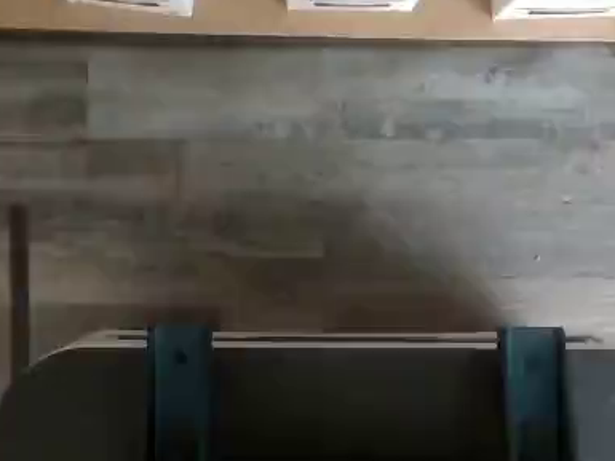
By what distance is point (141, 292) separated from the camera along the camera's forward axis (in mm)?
1007

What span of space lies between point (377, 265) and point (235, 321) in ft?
0.524

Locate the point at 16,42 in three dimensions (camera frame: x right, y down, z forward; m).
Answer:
(-0.306, -0.198, 1.003)

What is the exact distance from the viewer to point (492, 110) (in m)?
0.998

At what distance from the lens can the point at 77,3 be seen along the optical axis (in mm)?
918

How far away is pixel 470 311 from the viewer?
3.290 feet

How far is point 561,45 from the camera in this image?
997 millimetres

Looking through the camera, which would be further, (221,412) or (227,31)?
(227,31)

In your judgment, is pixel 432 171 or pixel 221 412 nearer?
pixel 221 412

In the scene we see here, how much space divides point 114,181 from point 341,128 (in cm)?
24.4

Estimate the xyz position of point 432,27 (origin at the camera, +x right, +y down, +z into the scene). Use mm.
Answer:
(120, -195, 923)

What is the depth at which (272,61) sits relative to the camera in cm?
100.1

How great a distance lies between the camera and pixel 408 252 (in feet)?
3.290

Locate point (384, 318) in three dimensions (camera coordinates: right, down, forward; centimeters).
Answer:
(8.0, 9.1, 100.6)

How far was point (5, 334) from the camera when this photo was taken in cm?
100.9

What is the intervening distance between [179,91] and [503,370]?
501mm

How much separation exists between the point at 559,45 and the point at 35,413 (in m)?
0.639

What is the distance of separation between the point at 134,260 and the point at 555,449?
1.667 feet

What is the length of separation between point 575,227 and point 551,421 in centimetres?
38.8

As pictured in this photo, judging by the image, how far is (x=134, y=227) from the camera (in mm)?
1005

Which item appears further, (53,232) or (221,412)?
(53,232)
